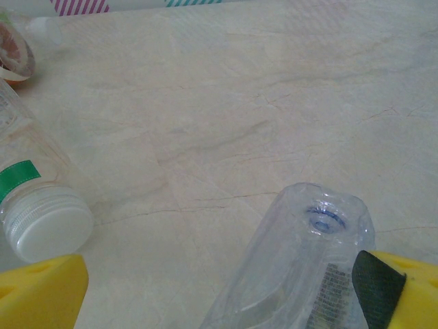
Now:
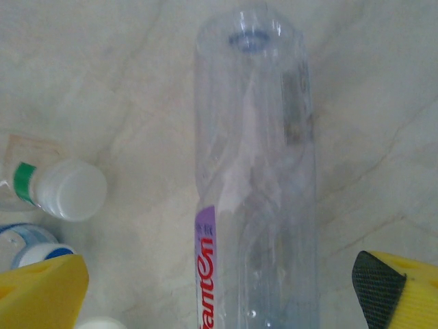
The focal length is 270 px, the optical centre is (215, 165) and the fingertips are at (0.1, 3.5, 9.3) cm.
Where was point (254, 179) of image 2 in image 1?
out of view
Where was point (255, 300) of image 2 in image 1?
out of view
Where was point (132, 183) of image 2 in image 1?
[110, 258]
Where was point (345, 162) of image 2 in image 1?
out of view
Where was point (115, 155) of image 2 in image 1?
[114, 217]
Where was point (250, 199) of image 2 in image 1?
out of view
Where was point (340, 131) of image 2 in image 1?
out of view
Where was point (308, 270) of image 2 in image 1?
out of view
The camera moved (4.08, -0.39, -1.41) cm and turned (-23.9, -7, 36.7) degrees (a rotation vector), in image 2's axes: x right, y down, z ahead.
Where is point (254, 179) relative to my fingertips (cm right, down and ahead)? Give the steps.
Same point in image 1: out of view, so can't triangulate
Depth by eye ≈ 15.1 cm
Right of the camera = (x - centre x) * depth / focal length = (254 - 215) * 15.1 / 270 = 2.2 cm
Down from the camera = (y - centre y) * depth / focal length = (179 - 165) * 15.1 / 270 = 0.8 cm
Offset = (right, down, depth) - fingertips = (2.2, 0.8, 15.1) - (0.1, 3.5, 9.3) = (2.1, -2.7, 5.8) cm
If I closed now, would that point be between the fingertips? no
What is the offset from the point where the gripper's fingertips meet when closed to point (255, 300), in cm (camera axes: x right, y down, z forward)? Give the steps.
Same point in image 1: out of view, so can't triangulate
Depth by eye ≈ 14.7 cm
Right of the camera = (x - centre x) * depth / focal length = (255 - 215) * 14.7 / 270 = 2.2 cm
Down from the camera = (y - centre y) * depth / focal length = (300 - 165) * 14.7 / 270 = 7.3 cm
Offset = (right, down, depth) - fingertips = (2.2, 7.3, 14.7) - (0.1, 3.5, 9.3) = (2.1, 3.8, 5.4) cm
If I closed now, would that point be between the fingertips? no
